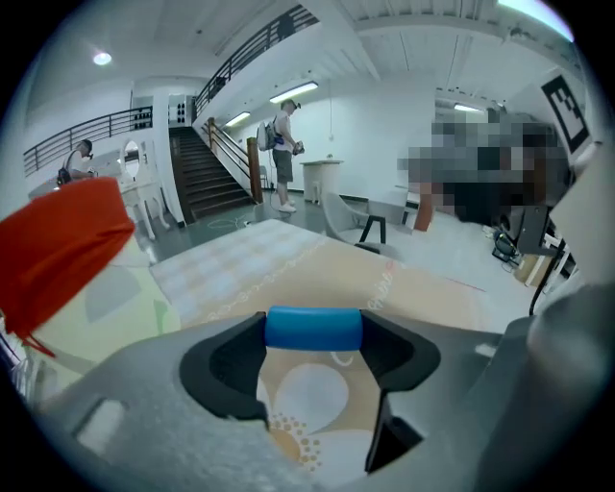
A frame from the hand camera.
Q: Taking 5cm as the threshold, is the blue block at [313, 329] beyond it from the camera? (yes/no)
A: Yes.
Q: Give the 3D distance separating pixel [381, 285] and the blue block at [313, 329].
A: 18.0cm.
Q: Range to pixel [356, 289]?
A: 21.2cm.
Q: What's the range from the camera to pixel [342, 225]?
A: 95.5cm.
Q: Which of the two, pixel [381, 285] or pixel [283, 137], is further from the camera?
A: Pixel [283, 137].
